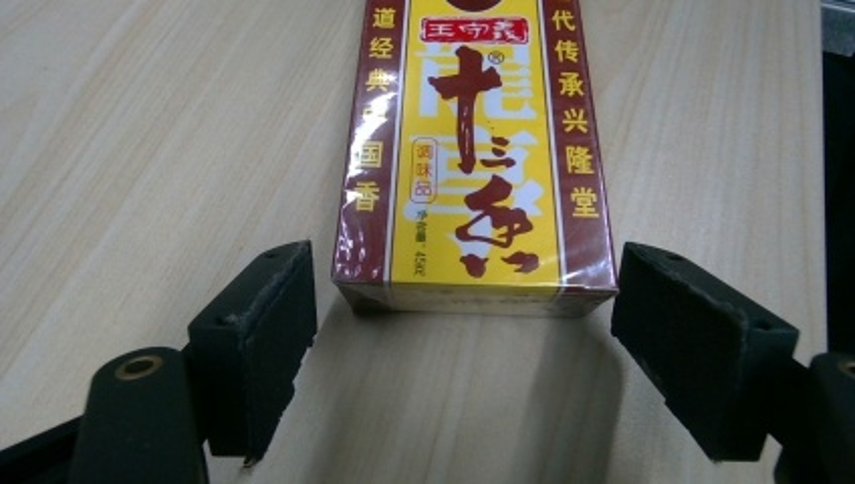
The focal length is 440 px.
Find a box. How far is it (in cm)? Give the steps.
Pixel: (476, 236)
Edges: (347, 158), (599, 158)
Size in pixels = 599 - 347 = 252 px
Physical size: about 5.7 cm
Depth = focal length * physical size / size in pixels = 440 * 5.7 / 252 = 10.0 cm
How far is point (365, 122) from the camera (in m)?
0.104
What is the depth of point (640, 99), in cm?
13.7
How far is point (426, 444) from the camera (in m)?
0.101
